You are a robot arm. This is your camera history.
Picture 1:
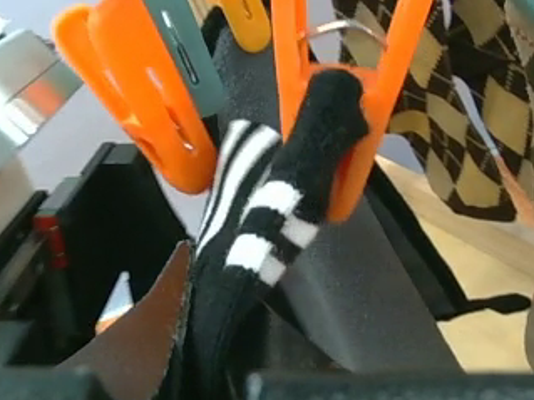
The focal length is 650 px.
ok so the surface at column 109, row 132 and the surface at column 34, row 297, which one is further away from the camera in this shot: the surface at column 109, row 132
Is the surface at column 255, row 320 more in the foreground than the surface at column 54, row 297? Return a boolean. true
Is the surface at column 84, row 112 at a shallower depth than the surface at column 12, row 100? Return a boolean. false
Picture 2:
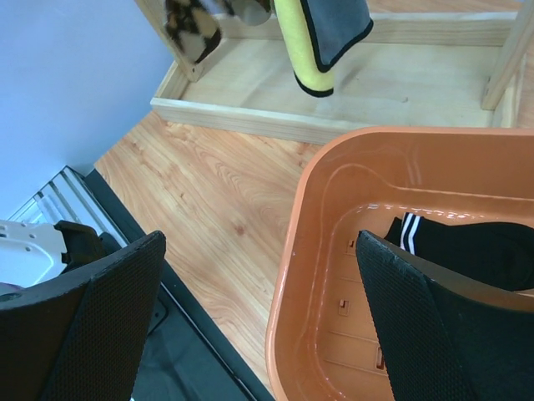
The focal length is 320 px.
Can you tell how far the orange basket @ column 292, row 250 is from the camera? about 28.3 cm
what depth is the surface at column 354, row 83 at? about 54.4 cm
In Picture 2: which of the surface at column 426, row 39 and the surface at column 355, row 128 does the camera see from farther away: the surface at column 426, row 39
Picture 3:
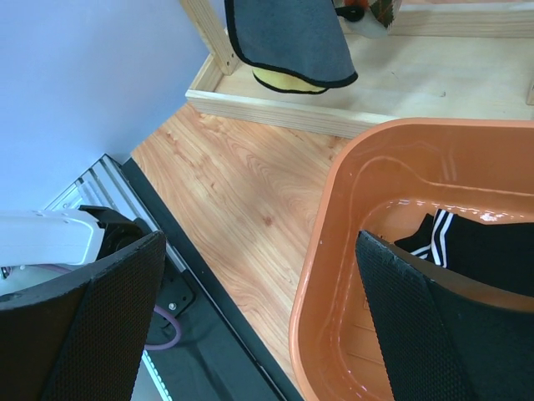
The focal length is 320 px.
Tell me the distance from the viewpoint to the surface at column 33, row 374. about 6.6 cm
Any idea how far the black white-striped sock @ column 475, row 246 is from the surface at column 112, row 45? about 65.3 cm
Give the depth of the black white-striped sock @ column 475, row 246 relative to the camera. about 35.7 cm
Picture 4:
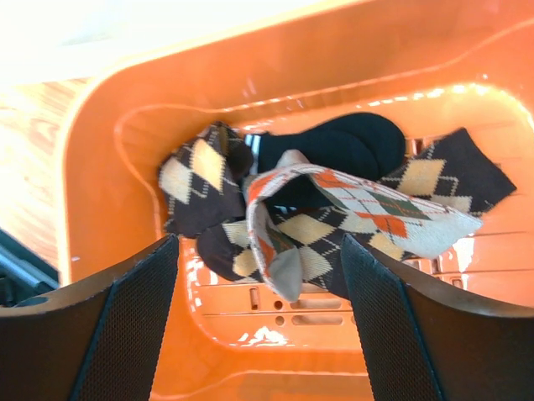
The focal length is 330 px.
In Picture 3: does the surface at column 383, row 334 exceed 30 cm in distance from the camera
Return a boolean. false
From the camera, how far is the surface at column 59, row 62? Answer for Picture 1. about 17.6 cm
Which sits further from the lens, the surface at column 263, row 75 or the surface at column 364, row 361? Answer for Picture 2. the surface at column 263, row 75
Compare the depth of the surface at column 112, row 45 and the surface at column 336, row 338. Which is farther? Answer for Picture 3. the surface at column 112, row 45
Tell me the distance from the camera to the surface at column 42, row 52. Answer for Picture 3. about 52.5 cm
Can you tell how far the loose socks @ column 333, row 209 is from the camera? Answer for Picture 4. about 31.6 cm
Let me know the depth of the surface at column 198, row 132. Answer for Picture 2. about 60.7 cm
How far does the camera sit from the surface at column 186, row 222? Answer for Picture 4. about 31.5 cm
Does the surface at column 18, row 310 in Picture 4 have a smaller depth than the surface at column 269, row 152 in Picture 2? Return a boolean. true
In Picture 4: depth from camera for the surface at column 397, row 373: about 9.0 cm
